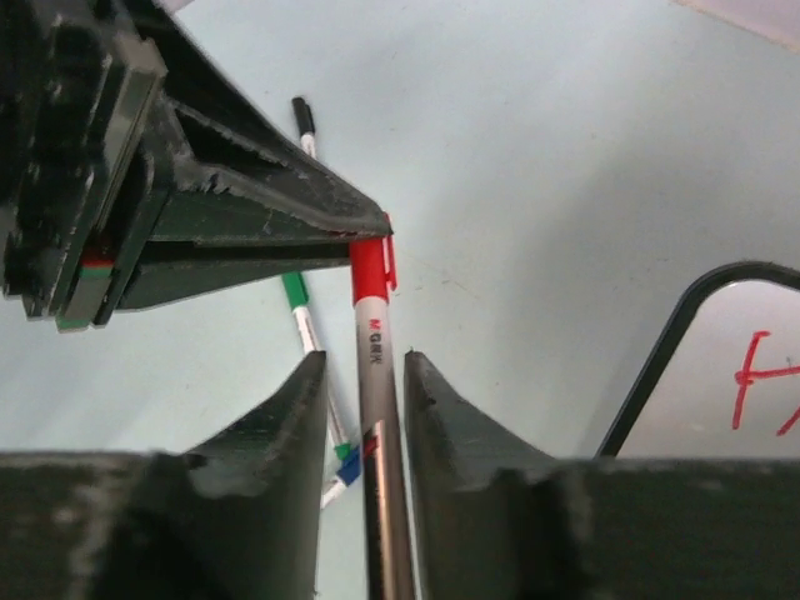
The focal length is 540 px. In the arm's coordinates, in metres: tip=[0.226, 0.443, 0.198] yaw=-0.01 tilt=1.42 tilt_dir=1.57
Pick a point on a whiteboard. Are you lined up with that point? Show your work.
Whiteboard: pixel (775, 384)
Spot straight below the gripper: (367, 364)
Error right in the picture: about 0.134 m
Error up in the picture: about 0.006 m (as if seen from straight overhead; perspective puts the point's pixel below the landing spot)
Picture right, in the arm's axes = (cos(yaw), sin(yaw)) = (cos(-0.01), sin(-0.01)) = (1.000, -0.010)
Picture up, in the arm's axes = (-sin(yaw), cos(yaw)) = (0.010, 1.000)
Move = error right * picture right + error up * picture up = 0.134 * (1.000, -0.010) + 0.006 * (0.010, 1.000) = (0.134, 0.005) m
Target = tip + move = (0.226, 0.443) + (0.134, 0.005) = (0.360, 0.448) m
Distance to move = sqrt(0.134^2 + 0.005^2) = 0.134 m
Lined up (within 0.02 m)? 0.134 >= 0.02, so no
